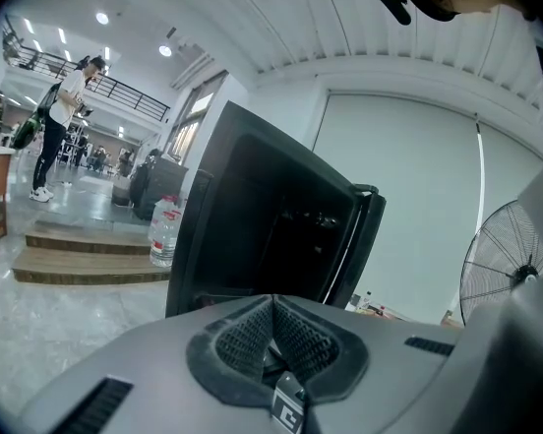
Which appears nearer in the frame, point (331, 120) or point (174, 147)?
point (331, 120)

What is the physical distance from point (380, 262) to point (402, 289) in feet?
1.108

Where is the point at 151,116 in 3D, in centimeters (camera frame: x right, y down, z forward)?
(-490.6, -418.6, 452.7)

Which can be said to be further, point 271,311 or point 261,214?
point 261,214

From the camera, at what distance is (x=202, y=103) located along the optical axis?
3990 millimetres

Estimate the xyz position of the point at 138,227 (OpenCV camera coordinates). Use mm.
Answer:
(-1654, 119, 1489)

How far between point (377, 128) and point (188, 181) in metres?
2.989

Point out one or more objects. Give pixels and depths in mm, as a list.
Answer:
- fridge (254,219): 585 mm

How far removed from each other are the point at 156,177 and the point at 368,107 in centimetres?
291.3

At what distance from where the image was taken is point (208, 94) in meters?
3.917

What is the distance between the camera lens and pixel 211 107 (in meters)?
2.816

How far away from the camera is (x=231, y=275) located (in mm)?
571

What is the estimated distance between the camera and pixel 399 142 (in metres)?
1.167

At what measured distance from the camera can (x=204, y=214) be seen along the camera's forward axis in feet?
0.675

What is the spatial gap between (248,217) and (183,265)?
37.7 cm

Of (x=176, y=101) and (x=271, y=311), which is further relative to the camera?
(x=176, y=101)

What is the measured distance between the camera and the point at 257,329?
8.4cm

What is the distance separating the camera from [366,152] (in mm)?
1349
